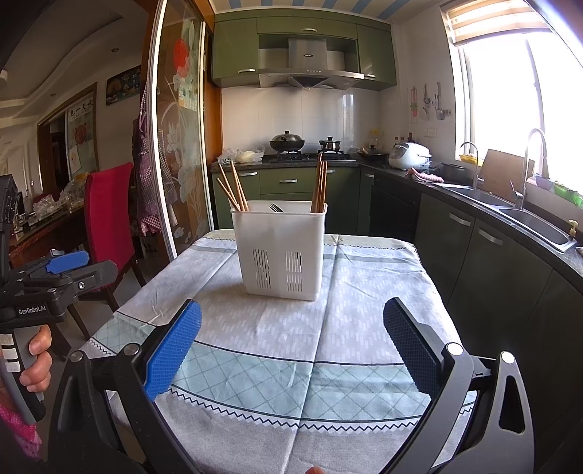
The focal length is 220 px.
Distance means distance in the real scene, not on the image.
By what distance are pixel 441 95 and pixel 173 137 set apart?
1919 mm

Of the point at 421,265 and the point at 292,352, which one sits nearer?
the point at 292,352

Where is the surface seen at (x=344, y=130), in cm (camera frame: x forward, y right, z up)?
(213.9, 58.4, 117.3)

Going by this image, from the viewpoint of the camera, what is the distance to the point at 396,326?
0.309 feet

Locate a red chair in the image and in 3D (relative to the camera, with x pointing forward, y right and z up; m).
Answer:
[109,215], at (0.849, -0.902, 0.126)

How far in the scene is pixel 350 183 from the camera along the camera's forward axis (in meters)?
1.839

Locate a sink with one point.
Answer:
[539,222]

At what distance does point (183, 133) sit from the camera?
1159 mm

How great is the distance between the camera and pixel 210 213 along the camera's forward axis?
1758 millimetres

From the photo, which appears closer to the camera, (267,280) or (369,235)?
(267,280)

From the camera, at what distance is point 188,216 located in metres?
1.293

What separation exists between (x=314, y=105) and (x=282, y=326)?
2299 mm

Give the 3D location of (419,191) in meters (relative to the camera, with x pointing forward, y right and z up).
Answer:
(1.009, 0.676, 0.253)

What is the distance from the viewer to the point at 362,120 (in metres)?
2.099

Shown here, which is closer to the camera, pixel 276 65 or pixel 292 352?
pixel 292 352

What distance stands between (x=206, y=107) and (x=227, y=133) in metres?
0.460

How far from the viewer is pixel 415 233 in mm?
1096

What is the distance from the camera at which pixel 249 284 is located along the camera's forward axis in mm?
385

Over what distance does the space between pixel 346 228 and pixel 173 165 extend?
61.02 inches
